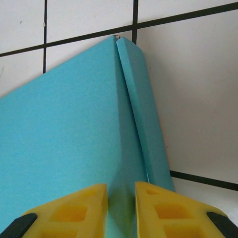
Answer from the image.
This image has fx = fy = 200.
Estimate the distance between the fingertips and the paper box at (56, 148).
2.2 inches.
